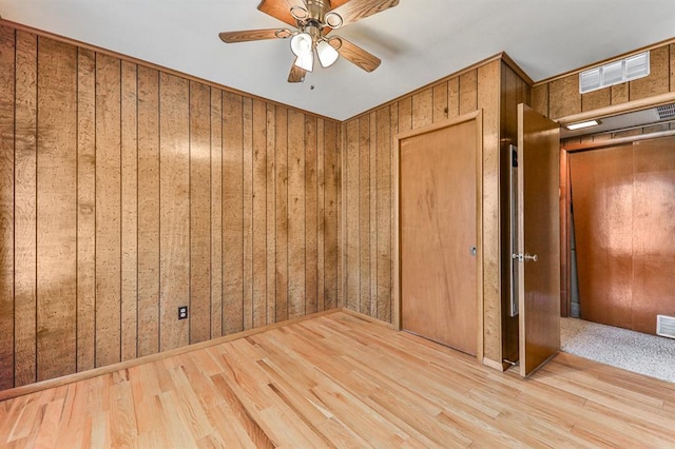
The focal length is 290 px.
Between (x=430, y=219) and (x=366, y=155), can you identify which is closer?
(x=430, y=219)

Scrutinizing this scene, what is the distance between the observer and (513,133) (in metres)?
2.43

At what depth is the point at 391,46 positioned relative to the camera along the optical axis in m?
2.15

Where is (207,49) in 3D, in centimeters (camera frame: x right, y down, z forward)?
(-98, -132, 219)

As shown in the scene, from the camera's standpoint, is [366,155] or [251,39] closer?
[251,39]

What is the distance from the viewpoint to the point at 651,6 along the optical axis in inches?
67.7

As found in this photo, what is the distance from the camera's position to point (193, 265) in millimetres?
2643

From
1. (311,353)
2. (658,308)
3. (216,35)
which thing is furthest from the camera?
(658,308)

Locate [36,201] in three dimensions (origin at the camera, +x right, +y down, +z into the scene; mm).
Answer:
(-2068, -156, 2008)

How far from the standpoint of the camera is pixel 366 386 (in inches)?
81.1

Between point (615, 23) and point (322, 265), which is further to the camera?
point (322, 265)

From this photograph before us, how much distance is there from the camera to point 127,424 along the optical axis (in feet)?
5.55

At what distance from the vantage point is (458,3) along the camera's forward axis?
1.72 m

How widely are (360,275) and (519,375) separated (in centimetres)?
182

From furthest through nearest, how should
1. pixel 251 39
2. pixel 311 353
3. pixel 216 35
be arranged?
pixel 311 353, pixel 216 35, pixel 251 39

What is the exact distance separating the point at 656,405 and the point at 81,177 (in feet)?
13.7

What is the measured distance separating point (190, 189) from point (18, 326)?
1.45 meters

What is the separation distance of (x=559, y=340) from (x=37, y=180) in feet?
14.1

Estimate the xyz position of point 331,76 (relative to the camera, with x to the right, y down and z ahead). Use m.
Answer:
(-0.05, -1.30, 2.57)

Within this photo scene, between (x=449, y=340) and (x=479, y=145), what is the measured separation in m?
1.74

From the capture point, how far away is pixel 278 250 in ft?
10.5

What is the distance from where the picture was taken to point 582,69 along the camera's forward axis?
2.36 metres

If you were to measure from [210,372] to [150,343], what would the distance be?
0.62 metres
